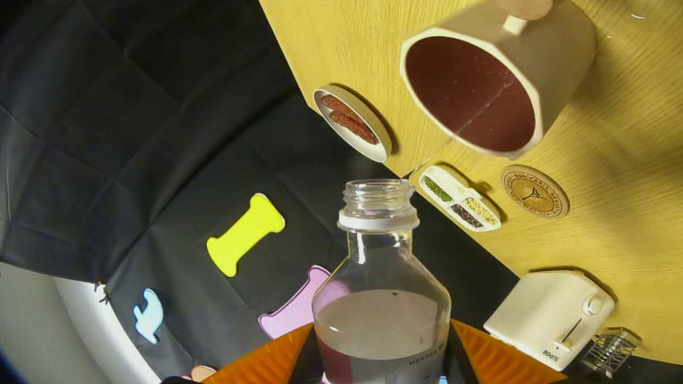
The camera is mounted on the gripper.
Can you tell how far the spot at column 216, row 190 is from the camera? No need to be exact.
98 cm

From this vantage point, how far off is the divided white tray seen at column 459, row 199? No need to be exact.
47 cm

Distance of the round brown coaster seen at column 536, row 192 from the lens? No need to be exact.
28 cm

